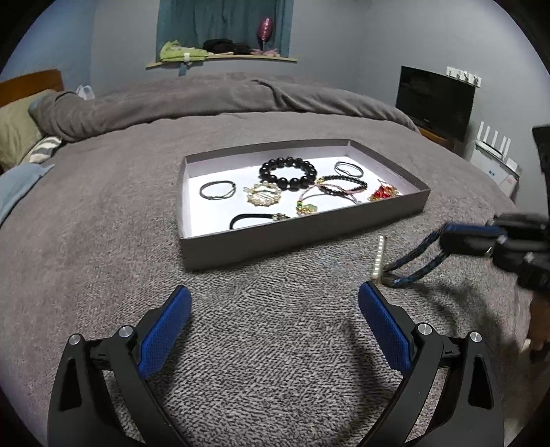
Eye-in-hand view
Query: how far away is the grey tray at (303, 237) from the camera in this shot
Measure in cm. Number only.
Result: 17.6
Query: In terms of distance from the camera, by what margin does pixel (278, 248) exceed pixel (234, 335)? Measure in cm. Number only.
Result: 5.5
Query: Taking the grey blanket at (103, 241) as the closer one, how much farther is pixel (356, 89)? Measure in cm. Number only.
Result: 177.2
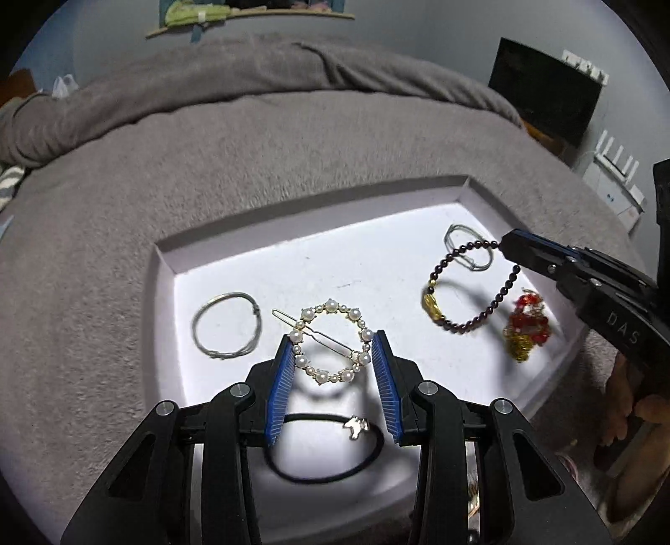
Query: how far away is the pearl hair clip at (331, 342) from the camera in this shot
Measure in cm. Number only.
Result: 15.2
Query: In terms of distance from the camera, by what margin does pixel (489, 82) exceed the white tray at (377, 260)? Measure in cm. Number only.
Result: 90.4
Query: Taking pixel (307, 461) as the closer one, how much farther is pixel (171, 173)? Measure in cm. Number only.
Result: 14.5
